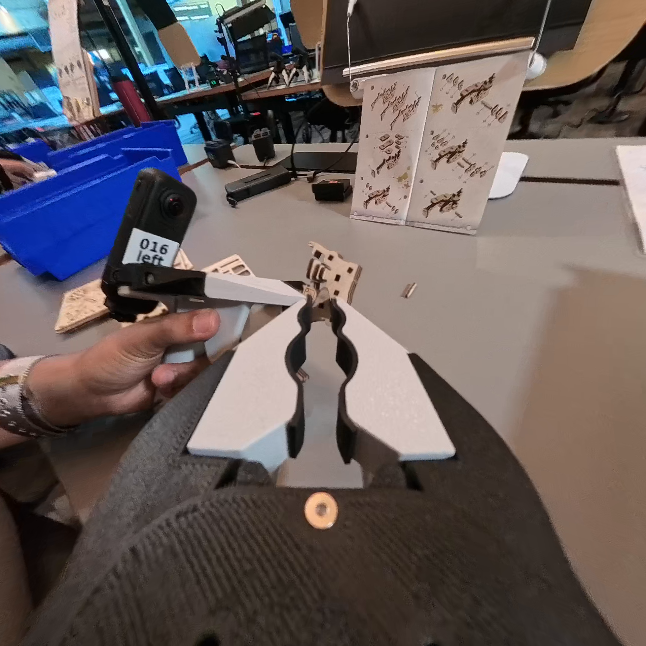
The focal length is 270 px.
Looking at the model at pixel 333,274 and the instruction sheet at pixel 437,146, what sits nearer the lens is the model.
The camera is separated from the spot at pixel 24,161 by 93 cm.
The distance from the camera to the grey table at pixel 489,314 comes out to 24 cm.
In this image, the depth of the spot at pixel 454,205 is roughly 32 cm.
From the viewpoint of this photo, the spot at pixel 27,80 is 404 cm away.
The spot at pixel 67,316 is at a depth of 34 cm.
